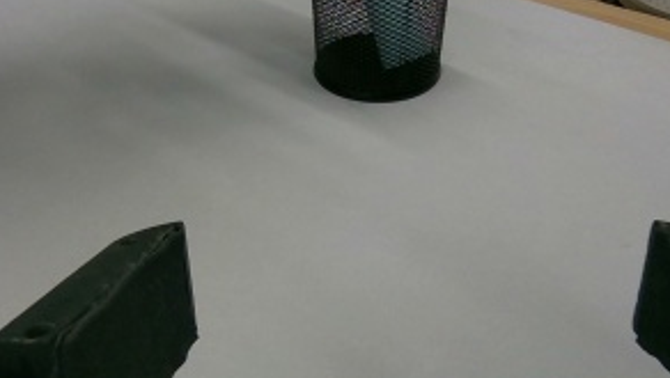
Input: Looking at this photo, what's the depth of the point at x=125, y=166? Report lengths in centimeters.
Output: 26.7 cm.
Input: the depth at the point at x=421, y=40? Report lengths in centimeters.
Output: 28.6 cm or so.
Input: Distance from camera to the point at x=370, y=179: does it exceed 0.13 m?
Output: Yes.
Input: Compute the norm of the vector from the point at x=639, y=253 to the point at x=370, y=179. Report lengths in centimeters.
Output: Straight line: 12.6 cm.
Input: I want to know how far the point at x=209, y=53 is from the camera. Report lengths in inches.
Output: Close to 14.1 in.
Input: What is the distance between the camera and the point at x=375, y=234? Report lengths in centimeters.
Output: Its depth is about 22.1 cm.
